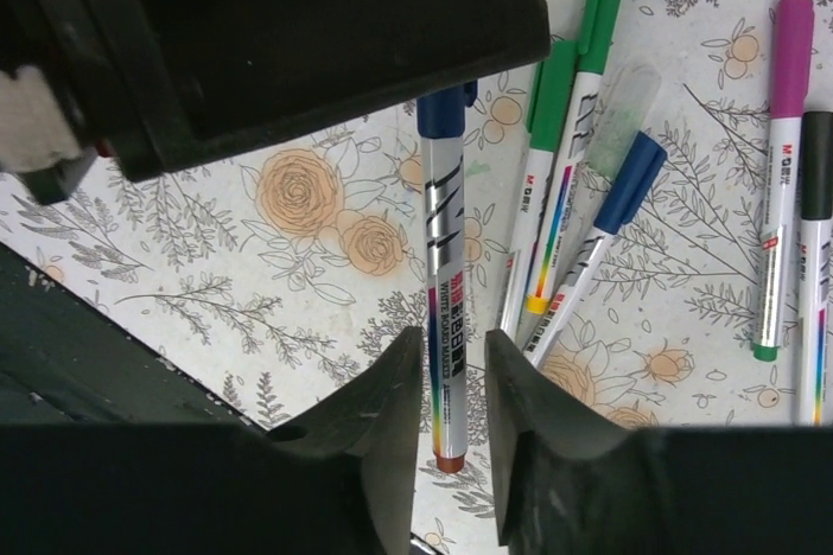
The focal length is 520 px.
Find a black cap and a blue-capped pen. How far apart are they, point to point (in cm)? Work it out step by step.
Black cap: pixel (820, 122), depth ≈ 19.0 cm
Blue-capped pen: pixel (646, 158), depth ≈ 20.0 cm
Offset in the image plane ≈ 6.3 cm
Depth offset = 20.0 - 19.0 = 1.0 cm
Straight-line distance = √(offset in the image plane² + depth offset²) = √(6.3² + 1.0²) = 6.4 cm
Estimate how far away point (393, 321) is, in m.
0.24
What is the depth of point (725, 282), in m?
0.22
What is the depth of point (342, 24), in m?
0.09
